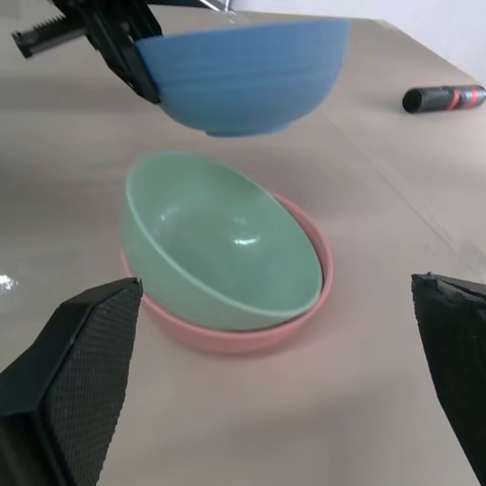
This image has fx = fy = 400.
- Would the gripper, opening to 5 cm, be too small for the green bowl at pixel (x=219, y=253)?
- Yes
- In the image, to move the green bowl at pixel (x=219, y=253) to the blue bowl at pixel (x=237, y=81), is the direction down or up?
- Up
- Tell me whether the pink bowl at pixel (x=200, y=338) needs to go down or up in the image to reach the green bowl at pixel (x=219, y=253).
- Up
